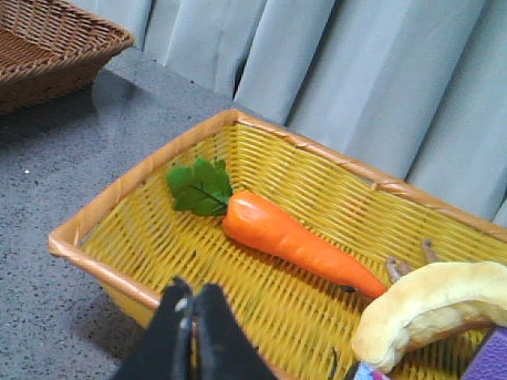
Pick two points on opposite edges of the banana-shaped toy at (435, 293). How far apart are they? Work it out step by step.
Physical size ≈ 5.0 cm
Endpoints: (426, 265), (450, 335)
Size in the image = √((450 - 426)² + (335 - 265)²) = 74 px
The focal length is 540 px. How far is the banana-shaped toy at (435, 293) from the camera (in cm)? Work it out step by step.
Distance from the camera = focal length × physical size / size in the image = 540 × 5.0 / 74 = 36.5 cm
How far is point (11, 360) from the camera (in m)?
0.303
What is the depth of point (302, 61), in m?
0.671
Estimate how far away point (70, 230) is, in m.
0.310
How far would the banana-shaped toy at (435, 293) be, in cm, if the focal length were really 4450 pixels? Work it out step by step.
Distance from the camera = focal length × physical size / size in the image = 4450 × 5.0 / 74 = 300.7 cm
